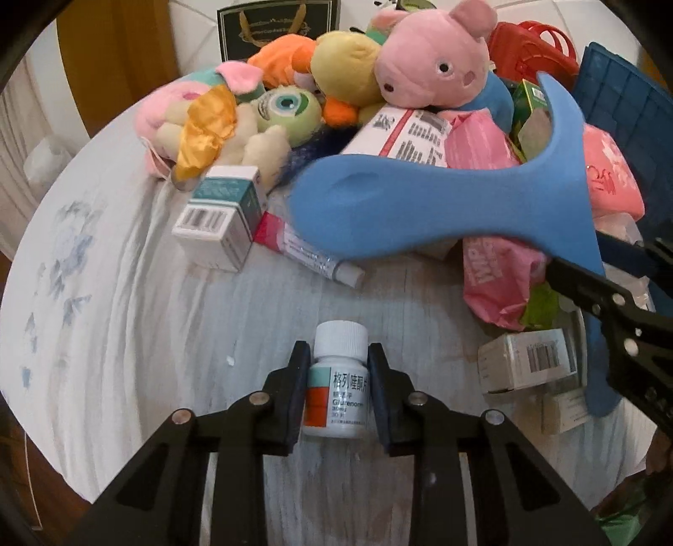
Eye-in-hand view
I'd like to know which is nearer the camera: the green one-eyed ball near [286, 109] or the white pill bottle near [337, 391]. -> The white pill bottle is nearer the lens.
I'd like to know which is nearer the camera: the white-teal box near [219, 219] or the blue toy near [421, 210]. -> The blue toy is nearer the lens.
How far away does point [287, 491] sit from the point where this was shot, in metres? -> 0.092 m, roughly.
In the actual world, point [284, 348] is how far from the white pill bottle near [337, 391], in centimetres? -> Around 4.2 cm.
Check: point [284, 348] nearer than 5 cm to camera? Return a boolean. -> false
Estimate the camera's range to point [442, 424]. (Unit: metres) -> Depth: 0.062 m.
